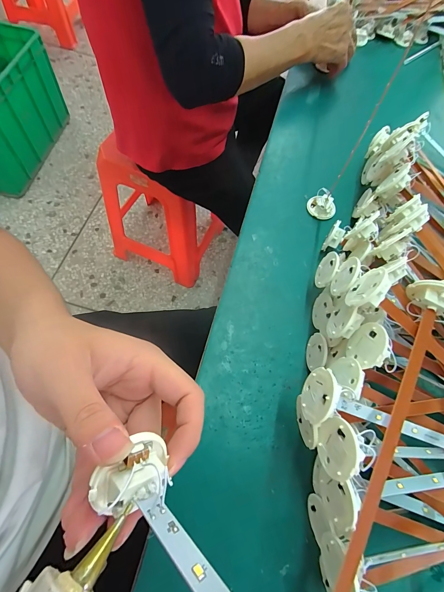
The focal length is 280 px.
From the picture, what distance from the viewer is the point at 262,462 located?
0.848 feet

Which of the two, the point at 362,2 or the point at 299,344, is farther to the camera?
the point at 362,2

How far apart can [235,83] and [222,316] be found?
364mm

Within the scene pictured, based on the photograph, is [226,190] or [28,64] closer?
[226,190]

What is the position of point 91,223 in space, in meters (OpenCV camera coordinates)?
(-0.579, -0.322, 1.258)

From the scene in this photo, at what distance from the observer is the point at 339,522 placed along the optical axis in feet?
0.63

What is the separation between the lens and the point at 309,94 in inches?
21.01

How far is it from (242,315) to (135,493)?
21.1 centimetres

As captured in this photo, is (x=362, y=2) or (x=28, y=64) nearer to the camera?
(x=362, y=2)

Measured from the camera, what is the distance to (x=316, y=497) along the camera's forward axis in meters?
0.23

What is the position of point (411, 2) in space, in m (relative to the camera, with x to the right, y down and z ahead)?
(0.420, -0.653, 0.630)

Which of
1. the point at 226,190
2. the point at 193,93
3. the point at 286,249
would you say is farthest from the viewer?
the point at 226,190

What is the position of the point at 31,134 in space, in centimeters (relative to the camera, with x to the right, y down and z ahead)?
(-88.3, -74.9, 131.7)

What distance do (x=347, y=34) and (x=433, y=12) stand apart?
0.34 meters

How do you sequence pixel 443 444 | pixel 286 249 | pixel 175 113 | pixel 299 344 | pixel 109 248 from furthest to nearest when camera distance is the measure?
pixel 109 248 > pixel 175 113 > pixel 286 249 > pixel 299 344 > pixel 443 444

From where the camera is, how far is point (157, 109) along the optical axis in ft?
1.85

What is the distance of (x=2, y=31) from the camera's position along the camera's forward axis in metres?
1.27

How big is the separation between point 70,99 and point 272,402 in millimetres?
2121

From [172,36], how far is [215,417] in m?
0.48

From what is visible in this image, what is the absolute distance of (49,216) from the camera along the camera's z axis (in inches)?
49.86

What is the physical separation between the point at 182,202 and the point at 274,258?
0.57m

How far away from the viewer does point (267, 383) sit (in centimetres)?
28.9

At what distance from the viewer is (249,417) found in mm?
275
